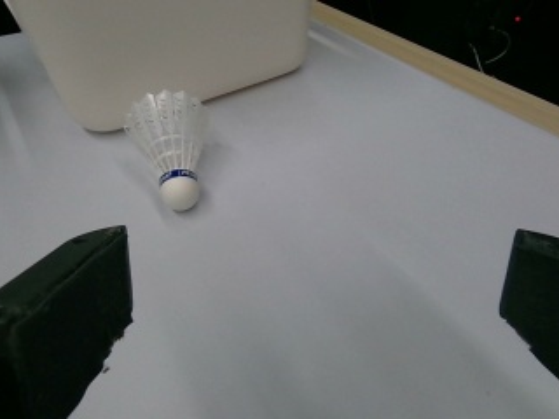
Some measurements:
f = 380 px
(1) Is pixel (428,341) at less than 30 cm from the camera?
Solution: yes
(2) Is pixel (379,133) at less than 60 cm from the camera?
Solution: yes
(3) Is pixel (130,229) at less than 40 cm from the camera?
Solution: yes
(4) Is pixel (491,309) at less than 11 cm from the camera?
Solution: no
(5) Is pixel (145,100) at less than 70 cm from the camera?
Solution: yes
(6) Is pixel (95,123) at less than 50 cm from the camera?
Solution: yes
